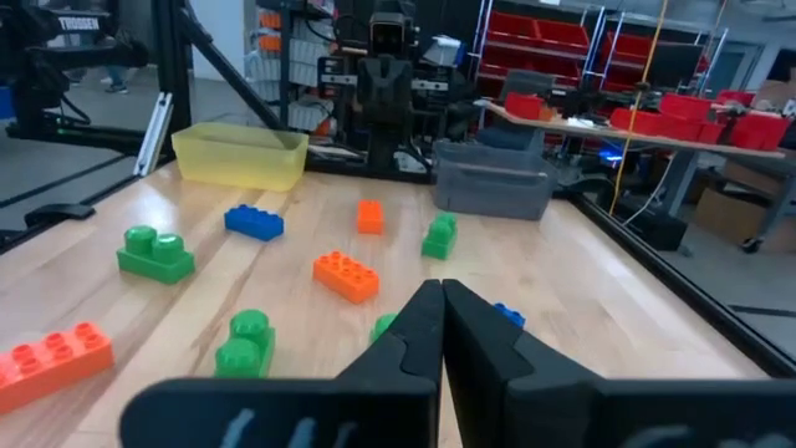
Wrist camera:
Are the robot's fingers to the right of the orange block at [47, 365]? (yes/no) yes
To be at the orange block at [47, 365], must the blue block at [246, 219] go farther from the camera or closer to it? closer
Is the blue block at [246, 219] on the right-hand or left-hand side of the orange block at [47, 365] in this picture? right
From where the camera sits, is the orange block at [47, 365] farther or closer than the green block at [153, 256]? closer
